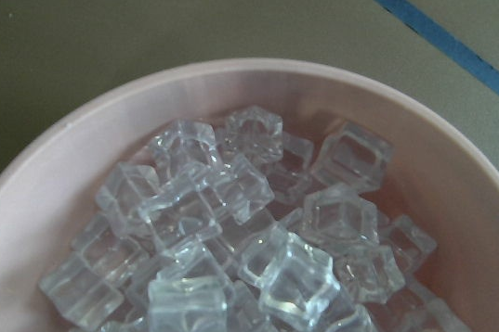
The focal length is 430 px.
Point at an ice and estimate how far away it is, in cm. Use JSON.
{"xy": [188, 307], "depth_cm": 16.6}
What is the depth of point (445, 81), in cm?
23.2
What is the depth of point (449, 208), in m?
0.17
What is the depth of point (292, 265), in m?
0.17
